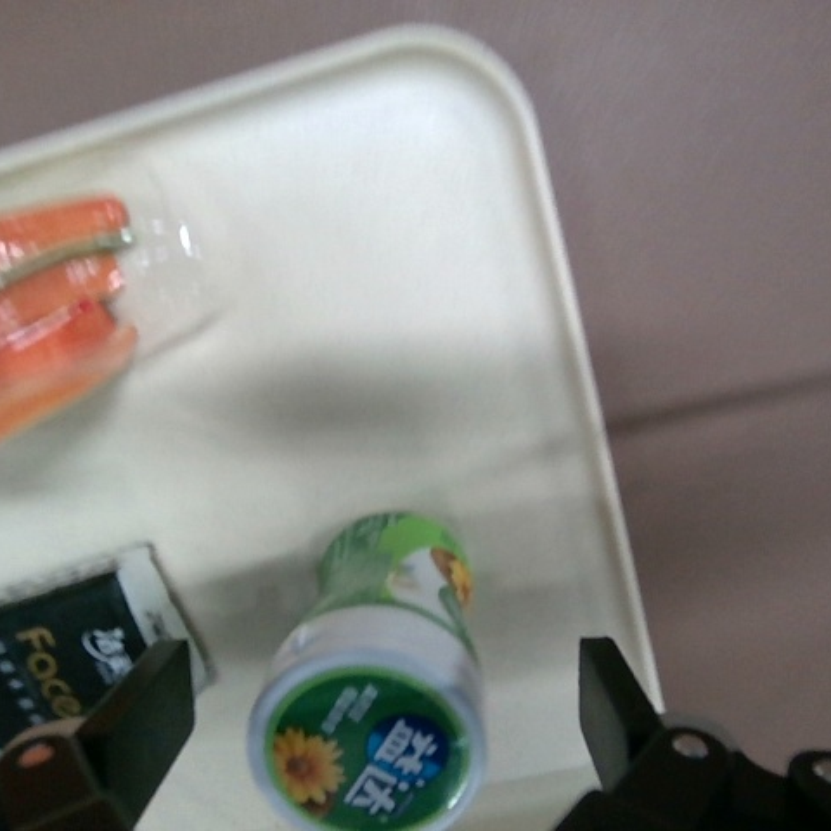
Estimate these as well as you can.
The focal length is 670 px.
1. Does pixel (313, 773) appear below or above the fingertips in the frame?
below
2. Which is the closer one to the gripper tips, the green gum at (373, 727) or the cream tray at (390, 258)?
green gum
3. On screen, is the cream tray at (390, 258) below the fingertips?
no
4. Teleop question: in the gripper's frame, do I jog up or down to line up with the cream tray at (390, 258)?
up
